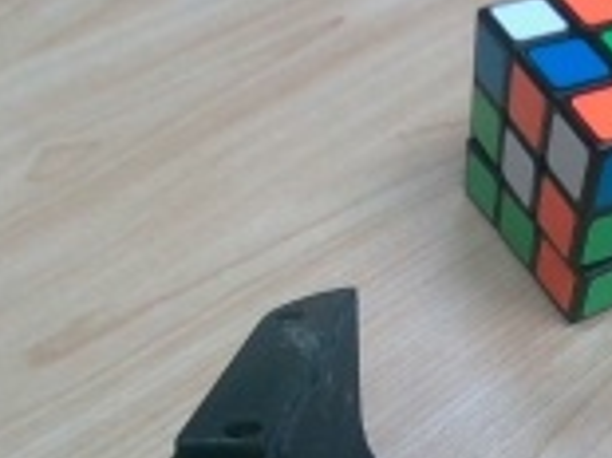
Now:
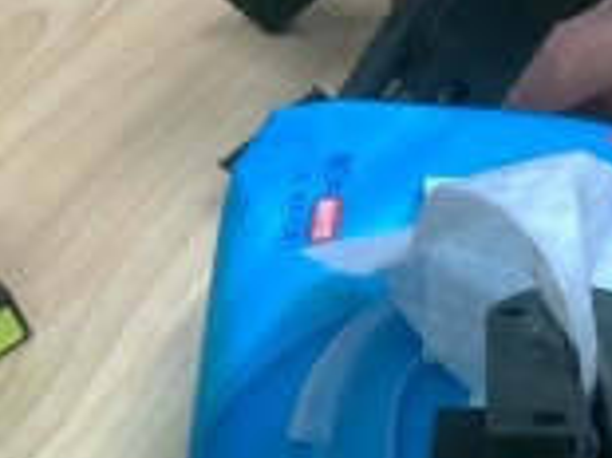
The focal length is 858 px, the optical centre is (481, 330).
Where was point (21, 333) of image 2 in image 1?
out of view
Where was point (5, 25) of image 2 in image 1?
out of view
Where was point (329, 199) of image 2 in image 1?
out of view
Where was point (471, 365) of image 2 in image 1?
out of view
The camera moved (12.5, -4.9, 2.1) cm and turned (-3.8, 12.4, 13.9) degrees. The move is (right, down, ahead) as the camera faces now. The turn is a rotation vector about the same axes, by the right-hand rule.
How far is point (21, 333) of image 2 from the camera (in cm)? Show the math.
Match in image 1: out of view, so can't triangulate
Estimated depth ≈ 21.4 cm
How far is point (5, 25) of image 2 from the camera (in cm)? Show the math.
Match in image 1: out of view, so can't triangulate
Estimated depth ≈ 28.4 cm
